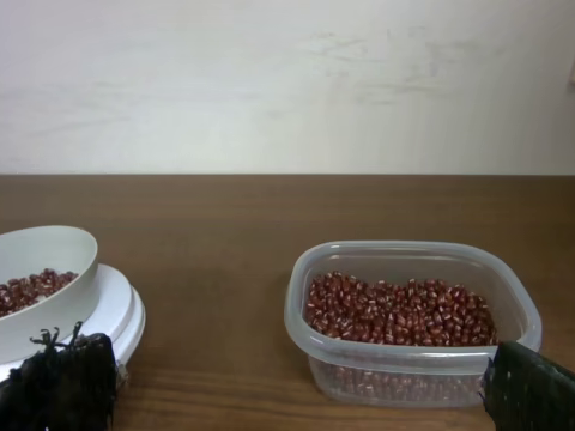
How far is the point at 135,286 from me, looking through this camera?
Approximately 40.2 centimetres.
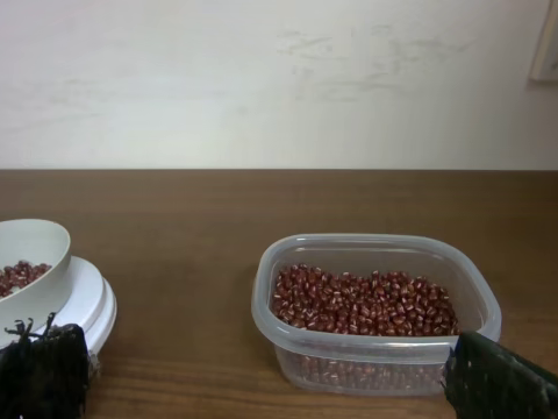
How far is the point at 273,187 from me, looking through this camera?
Approximately 57.1 centimetres.
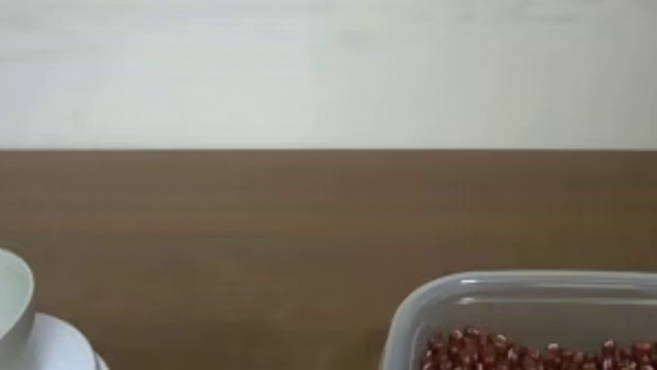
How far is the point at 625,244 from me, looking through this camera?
Approximately 46.1 centimetres.
